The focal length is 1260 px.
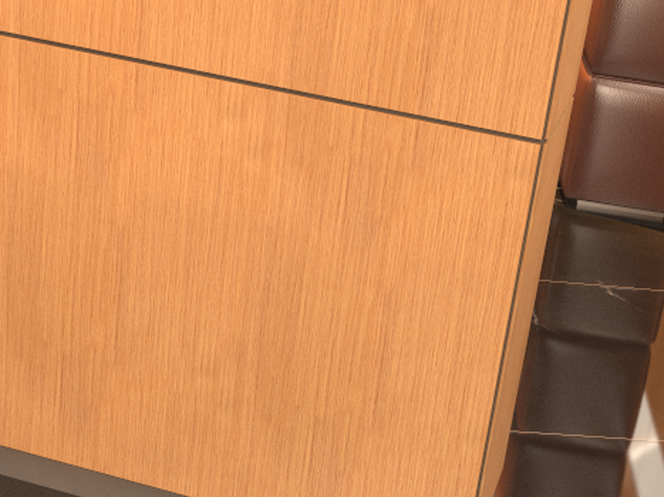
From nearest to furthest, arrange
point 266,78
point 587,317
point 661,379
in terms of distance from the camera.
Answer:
point 266,78 < point 661,379 < point 587,317

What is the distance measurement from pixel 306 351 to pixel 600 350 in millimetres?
1537

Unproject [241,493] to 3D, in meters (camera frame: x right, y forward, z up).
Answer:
(-0.17, 2.43, -0.46)

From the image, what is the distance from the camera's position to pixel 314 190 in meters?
2.18

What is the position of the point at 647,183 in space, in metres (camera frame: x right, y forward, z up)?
(1.19, 4.70, 0.24)

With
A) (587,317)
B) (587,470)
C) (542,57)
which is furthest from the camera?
(587,317)

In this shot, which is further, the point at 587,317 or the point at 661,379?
the point at 587,317

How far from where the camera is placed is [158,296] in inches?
92.2

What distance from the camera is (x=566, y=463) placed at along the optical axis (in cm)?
296

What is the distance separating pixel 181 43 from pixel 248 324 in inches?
20.5

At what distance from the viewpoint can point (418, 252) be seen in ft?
7.10

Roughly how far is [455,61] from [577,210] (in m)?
2.83

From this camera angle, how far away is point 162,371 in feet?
7.84

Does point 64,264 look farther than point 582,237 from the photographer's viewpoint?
No

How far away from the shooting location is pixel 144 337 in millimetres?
2377

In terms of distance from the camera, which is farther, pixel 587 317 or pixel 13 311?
pixel 587 317

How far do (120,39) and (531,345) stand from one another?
5.79ft

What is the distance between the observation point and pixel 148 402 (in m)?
2.42

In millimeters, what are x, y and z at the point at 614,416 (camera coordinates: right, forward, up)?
(723, 3212, -430)

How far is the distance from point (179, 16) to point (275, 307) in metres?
0.54

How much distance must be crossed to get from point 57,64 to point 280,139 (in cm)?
43

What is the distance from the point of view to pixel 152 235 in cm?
231

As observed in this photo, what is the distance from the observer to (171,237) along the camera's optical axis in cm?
229
